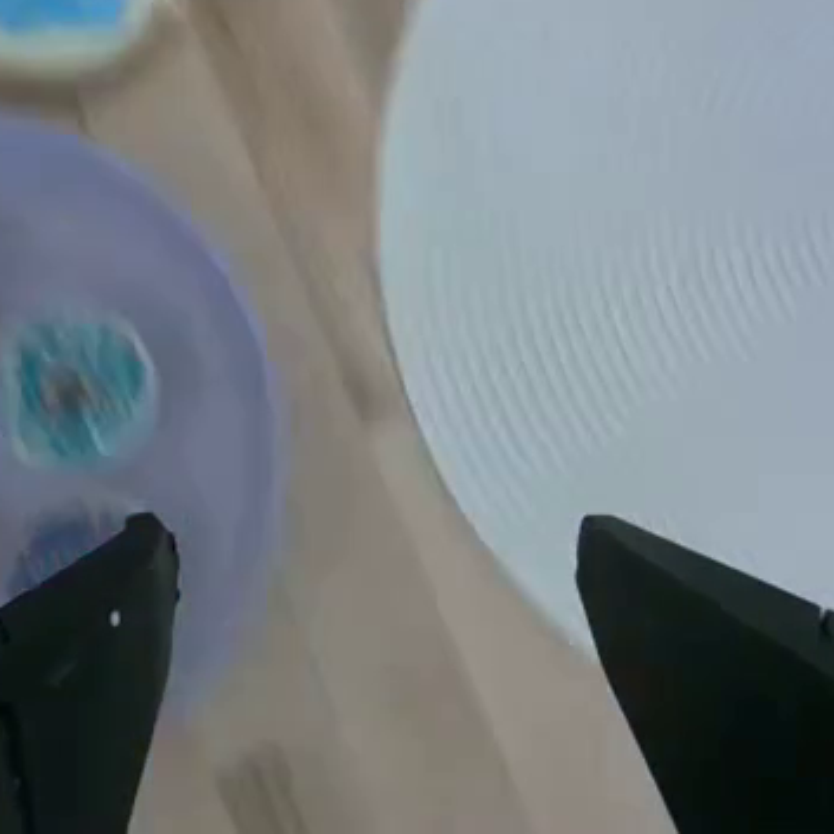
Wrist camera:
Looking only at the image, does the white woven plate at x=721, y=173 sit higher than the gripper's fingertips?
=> yes
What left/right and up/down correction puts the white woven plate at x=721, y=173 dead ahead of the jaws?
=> right by 126 mm / up by 40 mm
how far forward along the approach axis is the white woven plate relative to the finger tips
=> 170 mm
